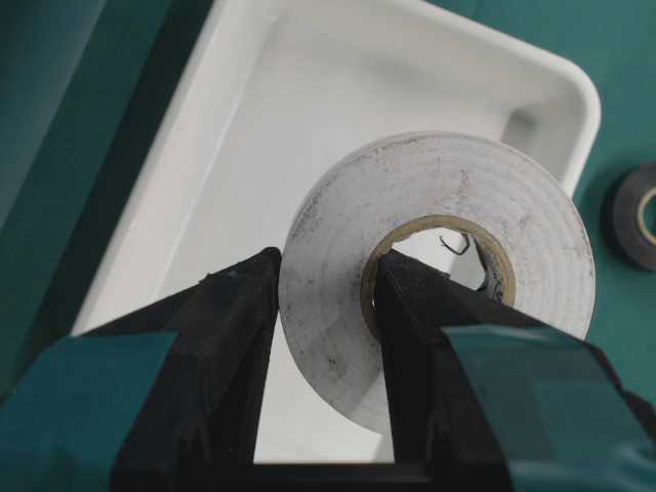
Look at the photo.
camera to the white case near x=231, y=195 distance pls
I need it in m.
Depth: 0.40 m.
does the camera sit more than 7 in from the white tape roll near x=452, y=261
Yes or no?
yes
